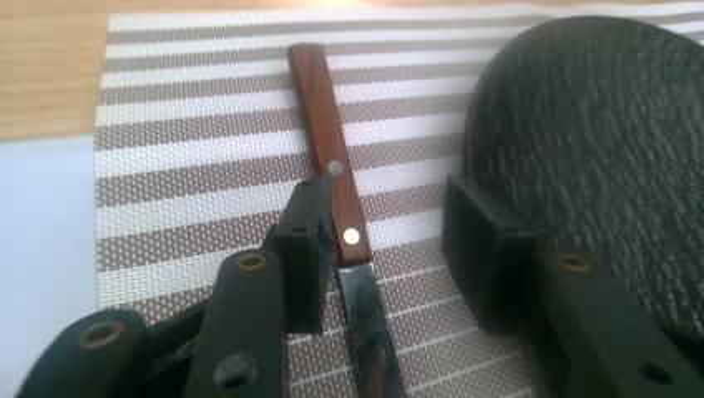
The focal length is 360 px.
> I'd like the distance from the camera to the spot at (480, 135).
14.2 cm
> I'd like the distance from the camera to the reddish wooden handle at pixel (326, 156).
14.0 cm
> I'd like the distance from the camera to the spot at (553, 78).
17.2 cm
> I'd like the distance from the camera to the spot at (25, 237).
11.6 cm
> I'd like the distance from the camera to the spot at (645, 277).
14.9 cm
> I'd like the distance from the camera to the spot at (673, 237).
16.0 cm
